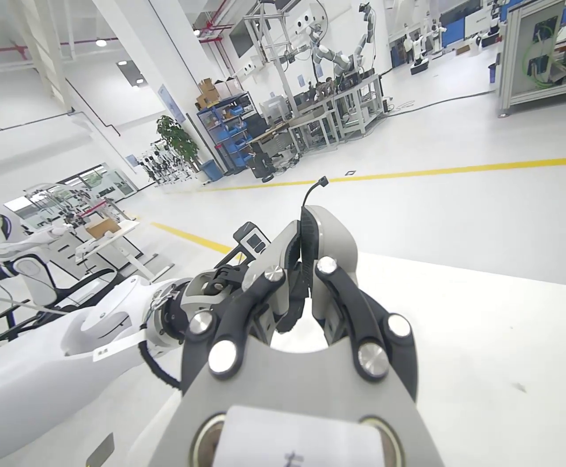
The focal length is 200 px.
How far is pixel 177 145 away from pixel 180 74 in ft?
4.884

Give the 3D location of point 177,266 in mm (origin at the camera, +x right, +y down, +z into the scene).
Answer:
(-1457, 568, 2328)

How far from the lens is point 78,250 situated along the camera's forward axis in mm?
2089

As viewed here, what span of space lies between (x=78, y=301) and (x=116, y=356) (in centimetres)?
260.9

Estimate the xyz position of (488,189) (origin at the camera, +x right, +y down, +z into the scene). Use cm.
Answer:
(137.7, -20.8, 143.8)

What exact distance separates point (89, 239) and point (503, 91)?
4771 millimetres

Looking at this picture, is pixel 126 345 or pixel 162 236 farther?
pixel 162 236

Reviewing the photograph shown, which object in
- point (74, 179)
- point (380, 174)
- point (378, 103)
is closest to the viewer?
point (380, 174)

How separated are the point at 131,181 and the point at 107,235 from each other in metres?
4.868

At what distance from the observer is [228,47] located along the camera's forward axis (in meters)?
5.977

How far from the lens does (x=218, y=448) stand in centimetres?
4.2

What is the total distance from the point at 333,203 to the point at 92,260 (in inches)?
118.18

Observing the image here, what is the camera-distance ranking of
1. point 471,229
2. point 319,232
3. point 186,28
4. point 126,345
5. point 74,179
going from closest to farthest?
point 319,232, point 126,345, point 471,229, point 186,28, point 74,179

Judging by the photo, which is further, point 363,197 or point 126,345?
point 363,197

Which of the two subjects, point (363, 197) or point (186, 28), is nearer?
point (363, 197)

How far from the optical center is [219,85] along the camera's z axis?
441.8 cm

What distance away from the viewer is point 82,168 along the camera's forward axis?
4997mm

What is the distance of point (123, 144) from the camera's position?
18.407ft

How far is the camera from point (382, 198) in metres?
1.879

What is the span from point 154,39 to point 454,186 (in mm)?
5812

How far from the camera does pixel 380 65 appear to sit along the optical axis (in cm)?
523.9

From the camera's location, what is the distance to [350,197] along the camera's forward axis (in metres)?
2.103

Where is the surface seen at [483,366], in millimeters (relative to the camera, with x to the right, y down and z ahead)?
(260, 209, 278)
